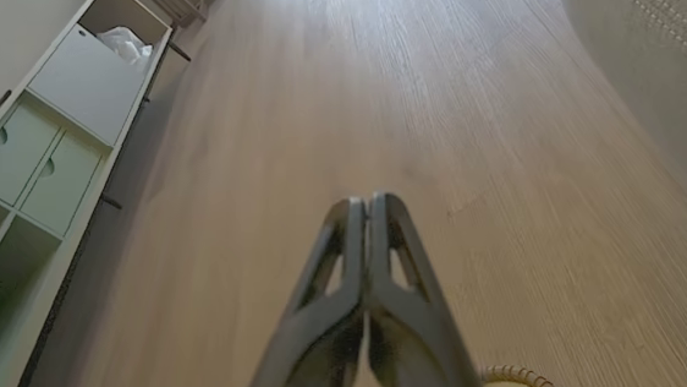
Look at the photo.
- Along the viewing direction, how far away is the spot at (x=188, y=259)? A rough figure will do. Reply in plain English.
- The camera sees the spot at (x=188, y=259) at a depth of 56 in.
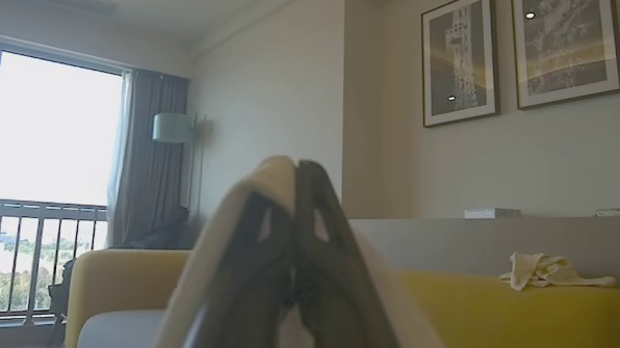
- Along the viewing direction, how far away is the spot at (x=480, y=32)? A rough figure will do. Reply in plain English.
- The camera sees the spot at (x=480, y=32) at a depth of 86 in.
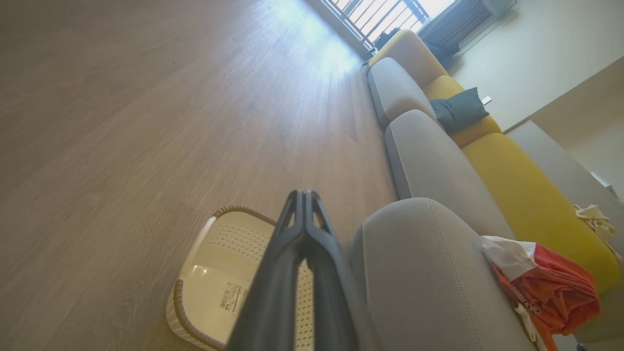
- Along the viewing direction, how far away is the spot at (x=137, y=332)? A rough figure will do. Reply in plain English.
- The camera sees the spot at (x=137, y=332) at a depth of 15 in.
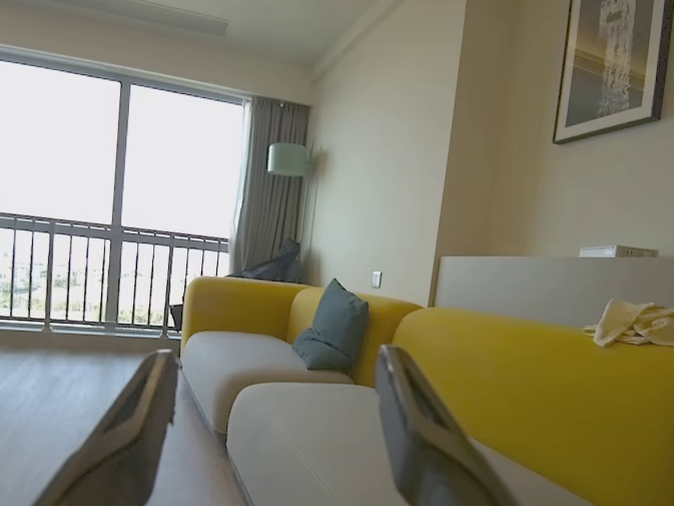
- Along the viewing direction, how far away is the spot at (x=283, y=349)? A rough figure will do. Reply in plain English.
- The camera sees the spot at (x=283, y=349) at a depth of 85 in.
